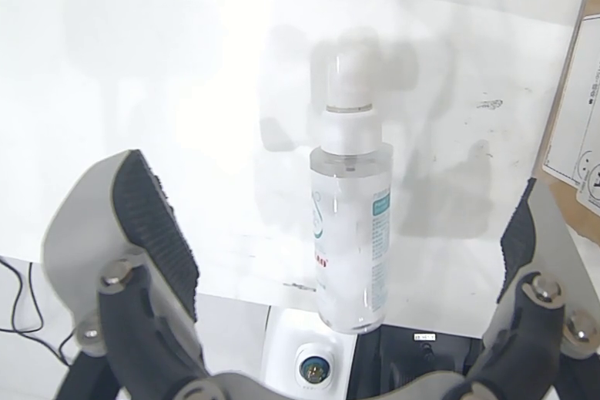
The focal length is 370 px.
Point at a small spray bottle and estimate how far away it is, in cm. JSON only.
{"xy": [353, 161], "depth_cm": 16.8}
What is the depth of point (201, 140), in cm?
19.5
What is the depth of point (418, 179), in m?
0.202
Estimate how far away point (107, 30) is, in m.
0.175
